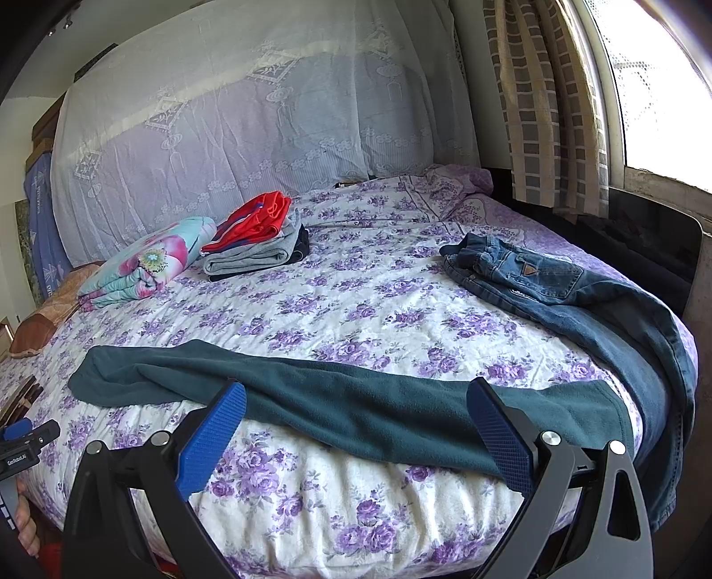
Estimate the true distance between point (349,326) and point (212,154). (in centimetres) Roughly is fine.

87 centimetres.

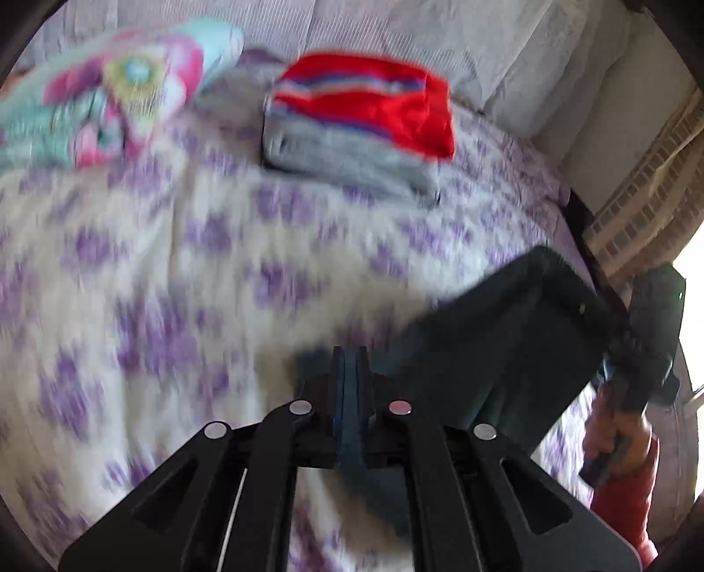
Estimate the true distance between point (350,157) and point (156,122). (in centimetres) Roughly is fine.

22 centimetres.

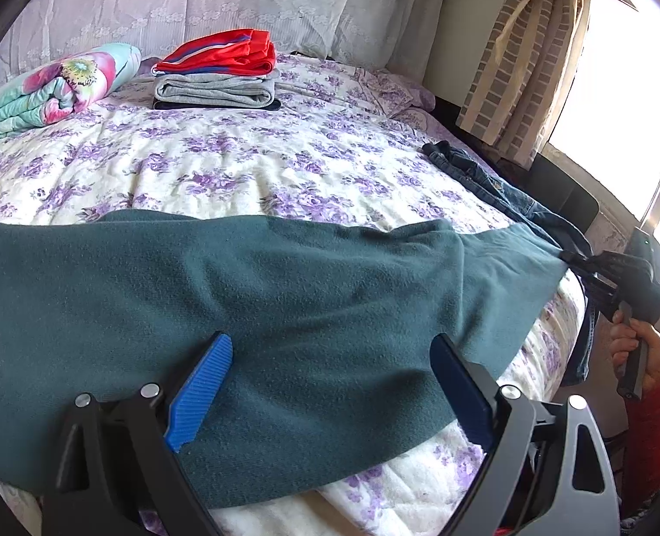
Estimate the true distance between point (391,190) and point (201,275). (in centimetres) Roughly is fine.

24 centimetres.

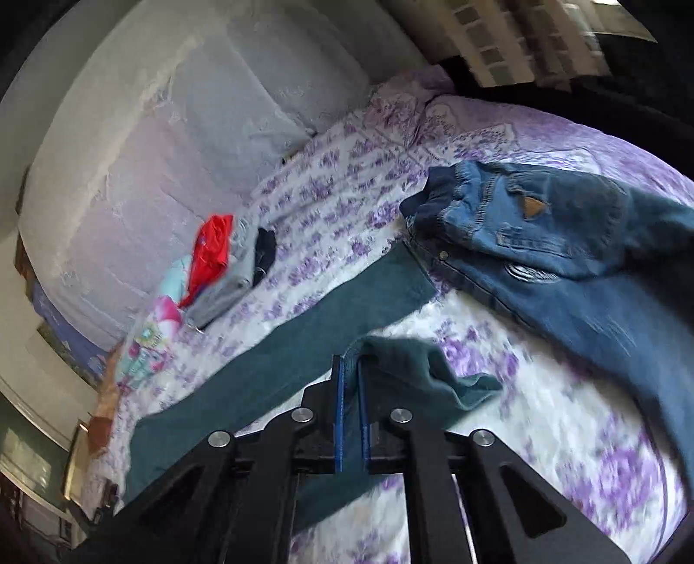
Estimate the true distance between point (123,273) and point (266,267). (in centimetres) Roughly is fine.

82 centimetres.

